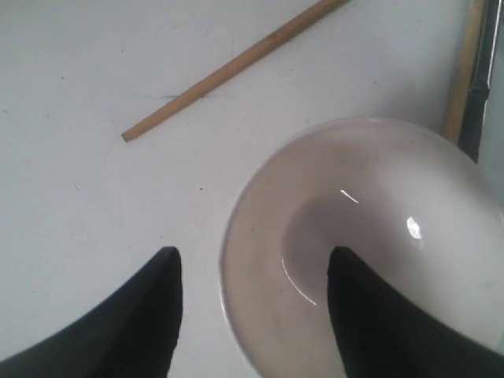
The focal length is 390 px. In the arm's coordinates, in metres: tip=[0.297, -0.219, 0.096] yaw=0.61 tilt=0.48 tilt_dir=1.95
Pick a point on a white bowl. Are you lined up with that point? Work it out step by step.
White bowl: at (383, 189)
Going straight down, the gripper lands at: (243, 259)
Offset right in the image ≈ 0.066 m
Offset up in the image ≈ 0.030 m
Image right, in the arm's axes = (cos(yaw), sin(yaw)) = (cos(0.61), sin(0.61)) = (0.820, 0.573)
Image up, in the arm's axes = (-sin(yaw), cos(yaw)) = (-0.573, 0.820)
Move = offset right · image right + offset up · image up = 0.066 · (0.820, 0.573) + 0.030 · (-0.573, 0.820) = (0.037, 0.062) m
Goal = tip + move = (0.297, -0.219) + (0.037, 0.062) = (0.334, -0.157) m
Distance to move = √(0.037² + 0.062²) = 0.072 m
Lined up (within 0.02 m)? 0.072 ≥ 0.02, so no
